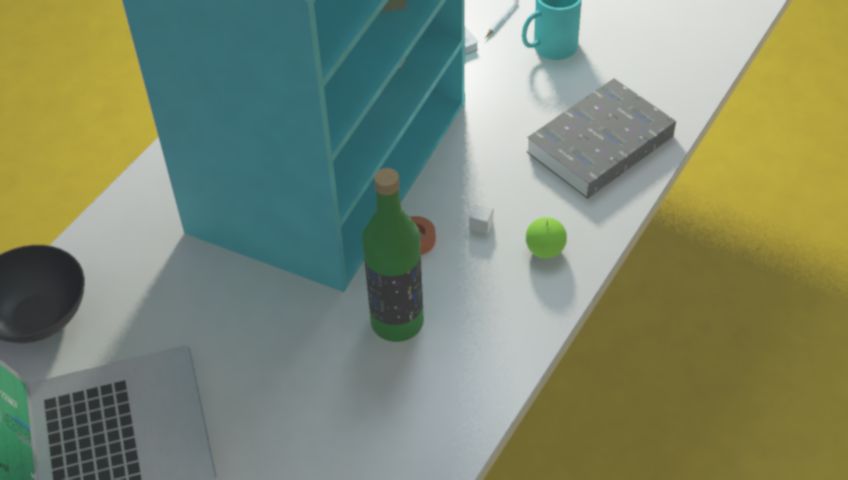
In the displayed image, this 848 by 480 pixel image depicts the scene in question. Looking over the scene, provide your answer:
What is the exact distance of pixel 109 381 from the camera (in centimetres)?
178.0

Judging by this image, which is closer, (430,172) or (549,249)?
(549,249)

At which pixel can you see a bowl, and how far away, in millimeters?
(38,292), 1892 millimeters

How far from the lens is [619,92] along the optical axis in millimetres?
2080

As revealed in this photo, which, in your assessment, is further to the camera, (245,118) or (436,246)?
(436,246)

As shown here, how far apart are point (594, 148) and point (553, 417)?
0.731 meters

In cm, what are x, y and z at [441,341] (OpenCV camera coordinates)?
(2.5, 14.2, 182.1)

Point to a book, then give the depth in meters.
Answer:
(600, 137), 2.018 meters

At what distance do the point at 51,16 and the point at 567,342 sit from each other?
2.057 metres

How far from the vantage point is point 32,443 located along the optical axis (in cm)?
171.3

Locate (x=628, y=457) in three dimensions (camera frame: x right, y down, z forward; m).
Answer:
(0.391, 0.416, 2.485)

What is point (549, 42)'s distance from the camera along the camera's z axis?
84.89 inches

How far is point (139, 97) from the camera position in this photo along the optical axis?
10.358 ft

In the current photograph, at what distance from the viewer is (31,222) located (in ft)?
9.547

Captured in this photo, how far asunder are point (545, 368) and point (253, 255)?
0.465m

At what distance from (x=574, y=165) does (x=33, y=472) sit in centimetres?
89.5

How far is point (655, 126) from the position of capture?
2029mm

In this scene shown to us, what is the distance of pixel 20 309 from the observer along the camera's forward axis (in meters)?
1.874
